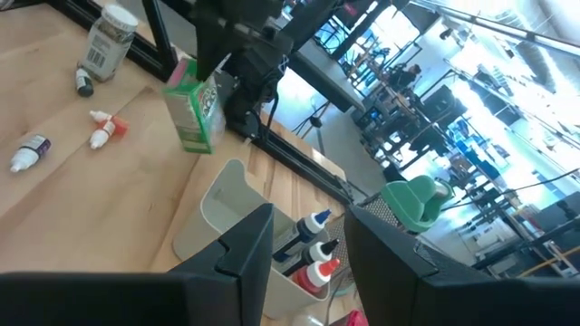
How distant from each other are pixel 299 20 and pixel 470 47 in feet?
15.85

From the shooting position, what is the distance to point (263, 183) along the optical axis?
579mm

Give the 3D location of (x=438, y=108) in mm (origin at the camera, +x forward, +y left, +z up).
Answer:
(4314, -2218, 834)

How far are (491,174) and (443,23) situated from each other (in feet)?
7.59

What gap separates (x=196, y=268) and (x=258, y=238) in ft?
0.07

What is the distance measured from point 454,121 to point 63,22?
188.33 inches

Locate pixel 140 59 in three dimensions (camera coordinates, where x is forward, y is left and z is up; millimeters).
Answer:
(550, 276, 199)

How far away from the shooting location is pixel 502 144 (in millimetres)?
4264

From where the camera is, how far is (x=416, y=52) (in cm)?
448.5

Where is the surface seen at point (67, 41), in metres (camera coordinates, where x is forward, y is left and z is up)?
(0.467, 0.353, 0.198)

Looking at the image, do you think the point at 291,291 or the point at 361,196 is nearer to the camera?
the point at 291,291

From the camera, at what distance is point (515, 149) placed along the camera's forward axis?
4.18 m

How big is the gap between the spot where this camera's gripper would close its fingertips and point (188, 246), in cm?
26.7

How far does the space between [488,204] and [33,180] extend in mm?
4867

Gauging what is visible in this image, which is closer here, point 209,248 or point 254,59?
point 209,248

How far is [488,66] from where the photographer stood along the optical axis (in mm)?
4284

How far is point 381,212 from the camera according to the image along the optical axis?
0.44 metres

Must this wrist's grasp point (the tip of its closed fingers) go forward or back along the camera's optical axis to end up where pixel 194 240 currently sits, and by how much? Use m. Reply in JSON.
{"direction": "forward", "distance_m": 0.218}

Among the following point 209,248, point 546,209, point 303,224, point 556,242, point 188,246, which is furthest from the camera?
point 546,209

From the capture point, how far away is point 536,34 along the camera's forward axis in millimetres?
3636

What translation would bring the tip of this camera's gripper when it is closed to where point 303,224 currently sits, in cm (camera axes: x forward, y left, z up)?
(32.0, -1.2, -6.8)

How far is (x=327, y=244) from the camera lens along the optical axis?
0.38 metres

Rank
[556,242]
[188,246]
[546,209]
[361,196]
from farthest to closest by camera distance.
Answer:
[361,196] > [546,209] > [556,242] > [188,246]

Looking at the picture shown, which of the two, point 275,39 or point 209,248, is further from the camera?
point 275,39

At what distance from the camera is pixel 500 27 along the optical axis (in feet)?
12.82

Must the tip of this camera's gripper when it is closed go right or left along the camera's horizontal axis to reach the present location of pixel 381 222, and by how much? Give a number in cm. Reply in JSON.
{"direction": "right", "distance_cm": 1.7}

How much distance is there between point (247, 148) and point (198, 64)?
10.77 inches
